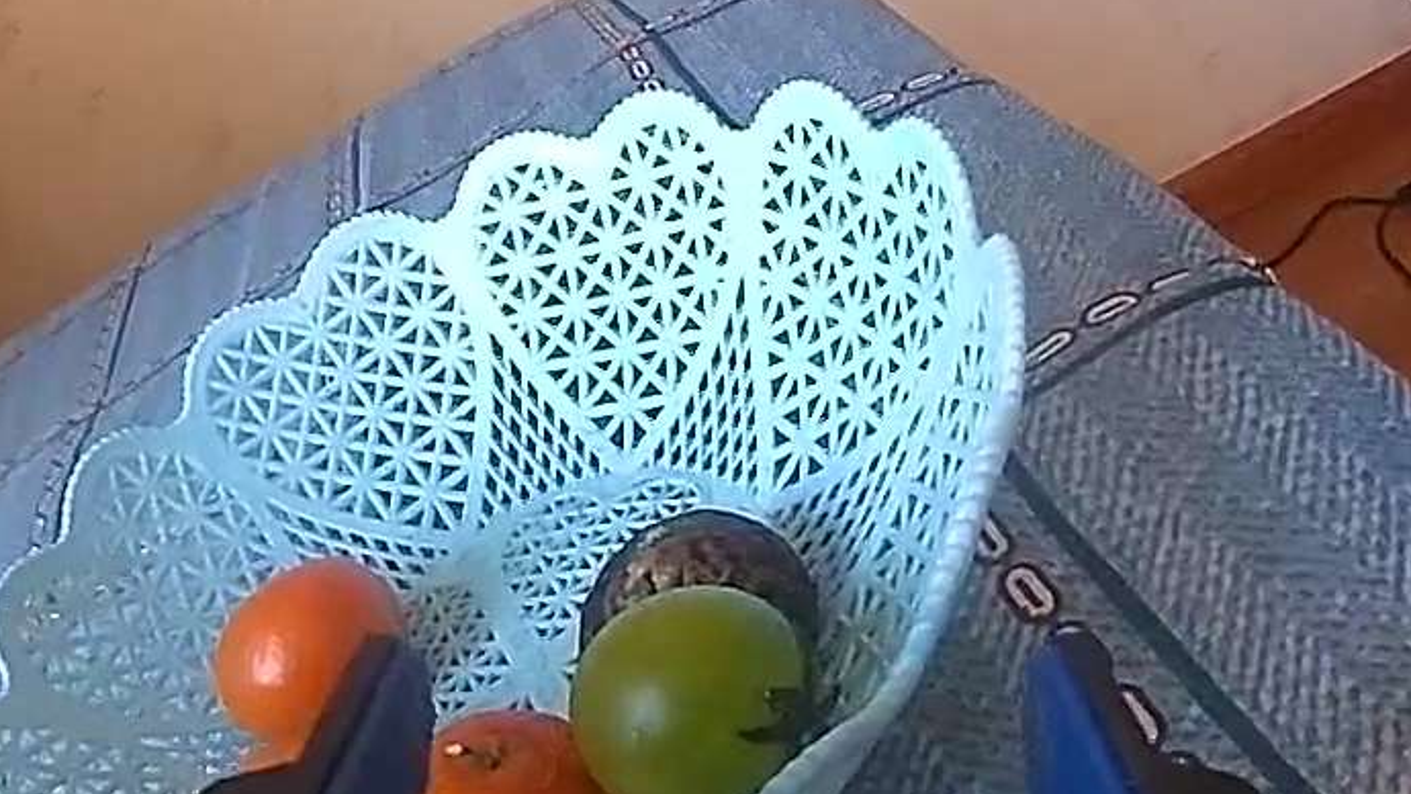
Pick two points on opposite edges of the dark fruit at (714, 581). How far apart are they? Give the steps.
Actual size ≈ 3.4 cm
Edge pixels: (600, 576), (814, 586)
Size in the image = sqrt((814 - 600)^2 + (586 - 576)^2) = 214 px
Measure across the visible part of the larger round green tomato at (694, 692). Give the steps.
Actual size ≈ 3.4 cm
Edge pixels: (601, 786), (776, 611)
Size in the image = sqrt((776 - 601)^2 + (786 - 611)^2) = 247 px
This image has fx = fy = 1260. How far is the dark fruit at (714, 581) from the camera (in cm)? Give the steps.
Depth = focal length * actual size / size in the image = 1260 * 3.4 / 214 = 20.0 cm
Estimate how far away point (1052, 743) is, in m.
0.107
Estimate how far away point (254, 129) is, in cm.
112.3
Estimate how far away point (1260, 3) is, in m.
1.280
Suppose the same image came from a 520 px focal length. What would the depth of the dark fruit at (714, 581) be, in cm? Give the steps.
Depth = focal length * actual size / size in the image = 520 * 3.4 / 214 = 8.3 cm
